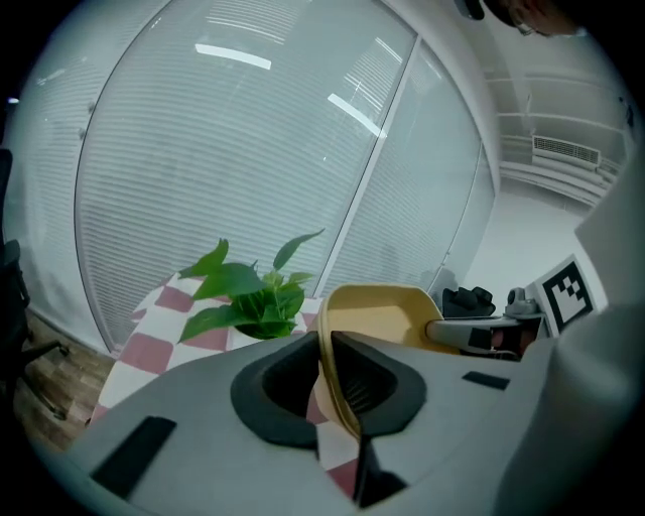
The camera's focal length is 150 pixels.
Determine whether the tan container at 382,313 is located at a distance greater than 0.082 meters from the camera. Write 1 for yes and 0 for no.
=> 1
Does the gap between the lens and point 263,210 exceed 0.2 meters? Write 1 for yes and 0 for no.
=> 1
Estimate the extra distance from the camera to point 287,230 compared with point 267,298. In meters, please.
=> 0.328
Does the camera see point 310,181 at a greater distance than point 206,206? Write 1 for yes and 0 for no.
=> 1
